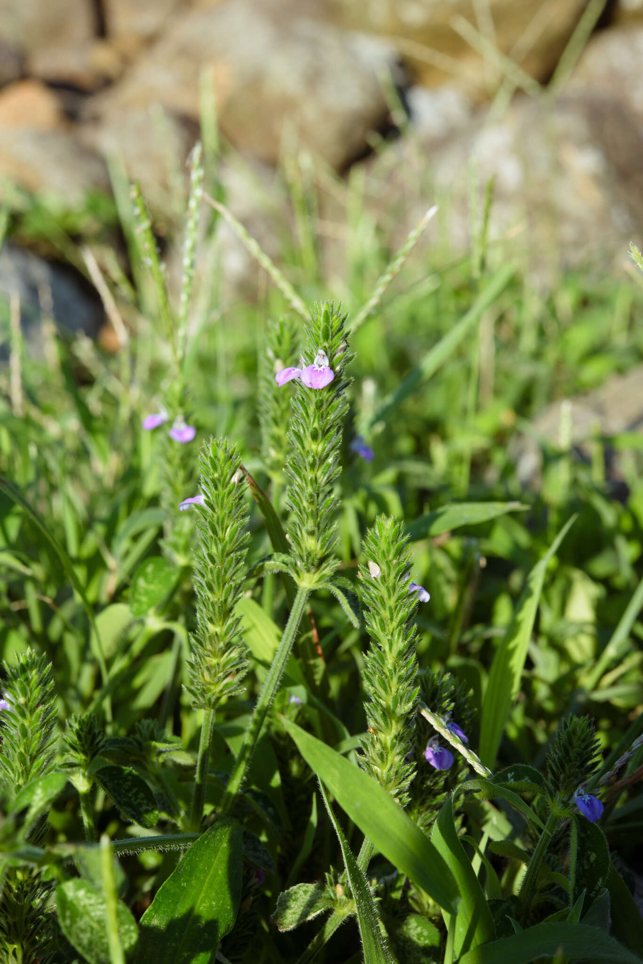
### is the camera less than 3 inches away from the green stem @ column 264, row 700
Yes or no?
No.

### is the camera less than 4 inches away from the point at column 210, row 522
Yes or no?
No.

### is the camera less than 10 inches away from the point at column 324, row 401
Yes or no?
Yes.

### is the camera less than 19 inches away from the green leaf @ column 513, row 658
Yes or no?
Yes.

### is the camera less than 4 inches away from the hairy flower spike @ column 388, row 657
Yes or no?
No.

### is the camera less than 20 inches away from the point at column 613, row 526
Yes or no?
Yes.

